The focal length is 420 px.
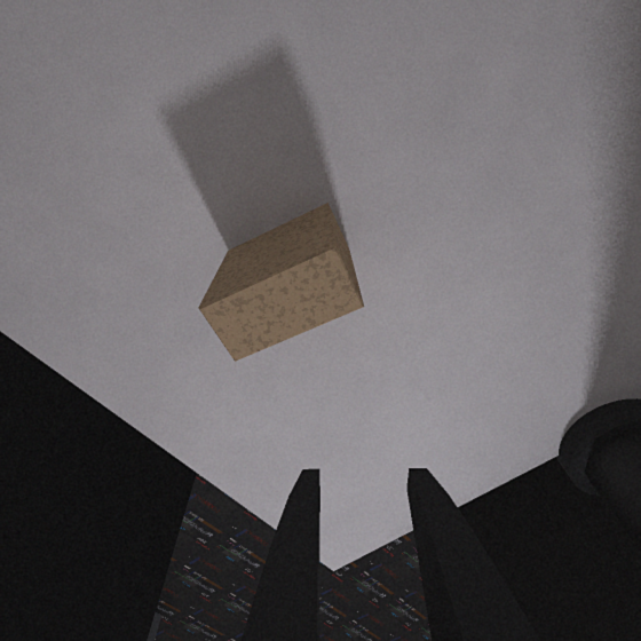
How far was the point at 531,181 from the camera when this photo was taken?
9.79 inches

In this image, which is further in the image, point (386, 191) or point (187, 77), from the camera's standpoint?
point (386, 191)

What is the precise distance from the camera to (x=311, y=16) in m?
0.209

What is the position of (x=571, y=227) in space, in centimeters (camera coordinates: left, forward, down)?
(-15.5, 26.2, -5.8)

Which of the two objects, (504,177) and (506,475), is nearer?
(504,177)

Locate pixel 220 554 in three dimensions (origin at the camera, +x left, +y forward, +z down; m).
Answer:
(0.394, 1.667, 0.920)

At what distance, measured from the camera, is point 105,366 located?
11.93 inches

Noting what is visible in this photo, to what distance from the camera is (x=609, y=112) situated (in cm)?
23.2

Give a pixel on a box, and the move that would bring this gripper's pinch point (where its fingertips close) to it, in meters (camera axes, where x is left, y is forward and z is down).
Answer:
[282,284], offset (0.029, 0.070, -0.060)

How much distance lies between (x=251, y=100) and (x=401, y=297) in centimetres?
14.7

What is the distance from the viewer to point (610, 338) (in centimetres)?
30.1

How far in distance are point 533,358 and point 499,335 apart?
3.5 centimetres

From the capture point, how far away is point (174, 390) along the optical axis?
0.314 m

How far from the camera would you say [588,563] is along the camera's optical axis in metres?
0.487

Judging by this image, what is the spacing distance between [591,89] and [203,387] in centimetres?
30.2

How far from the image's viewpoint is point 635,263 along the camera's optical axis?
275mm

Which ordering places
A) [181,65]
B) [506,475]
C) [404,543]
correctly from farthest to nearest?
[404,543], [506,475], [181,65]

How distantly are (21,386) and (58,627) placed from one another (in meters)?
0.324
